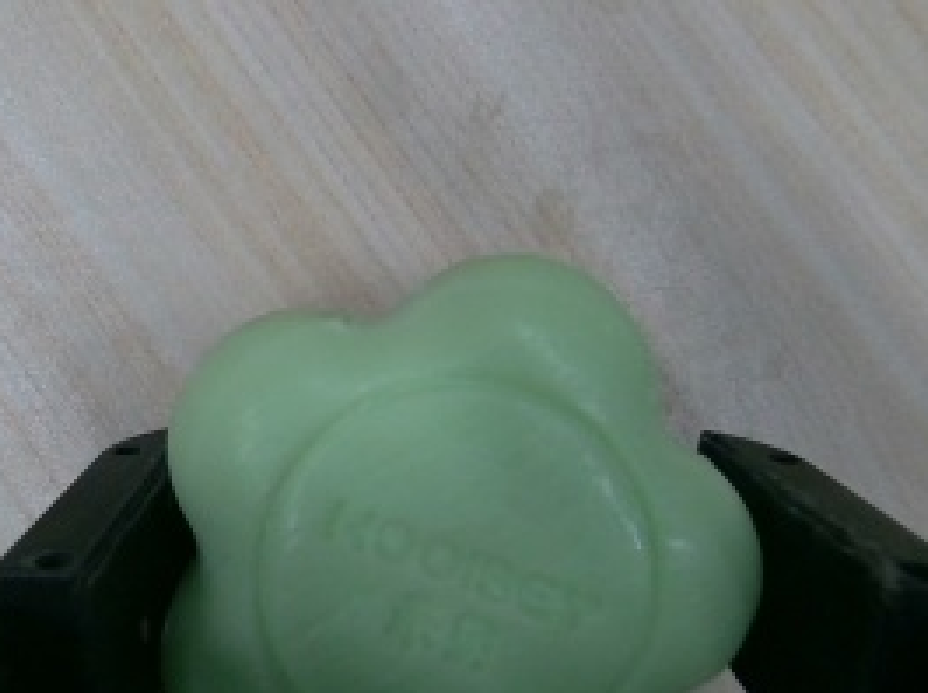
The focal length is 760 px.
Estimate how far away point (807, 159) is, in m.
0.108
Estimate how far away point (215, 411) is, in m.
0.066
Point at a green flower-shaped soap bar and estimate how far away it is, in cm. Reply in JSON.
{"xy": [474, 582], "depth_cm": 6.2}
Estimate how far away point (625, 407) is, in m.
0.065
